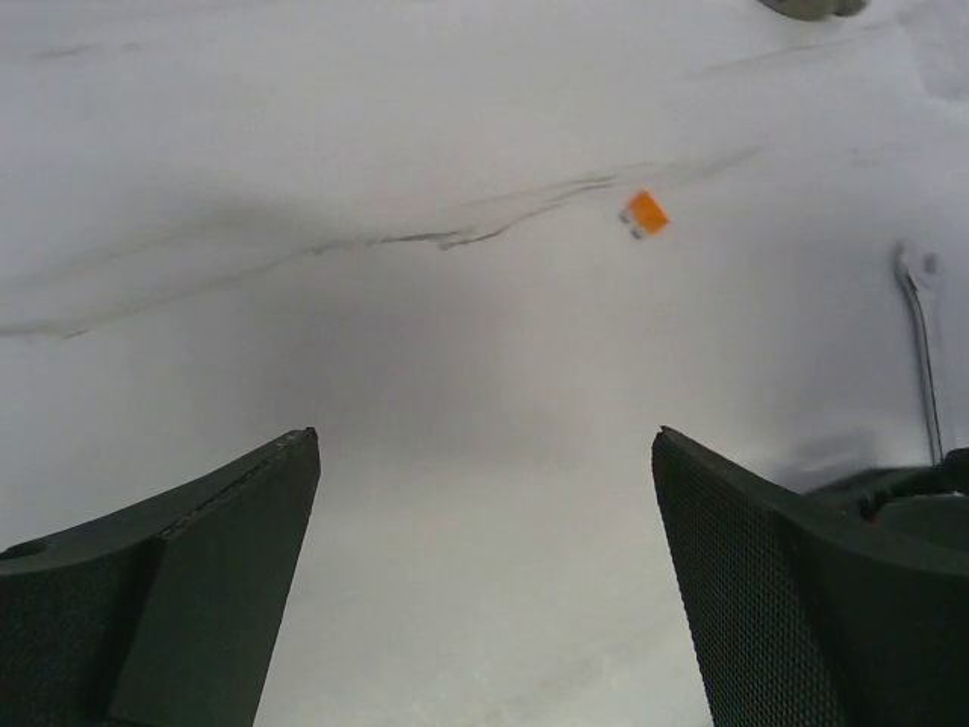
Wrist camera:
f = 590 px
Q: how much do we shift the wrist sideways to center the fingers on the wrench at column 916, row 265
[cm] Digits only. Positive means right.
A: 25.5
Q: The wrench at column 916, row 265: how far in front of the fingers, along the direction the hand points in cm? Digits only.
A: 17.8
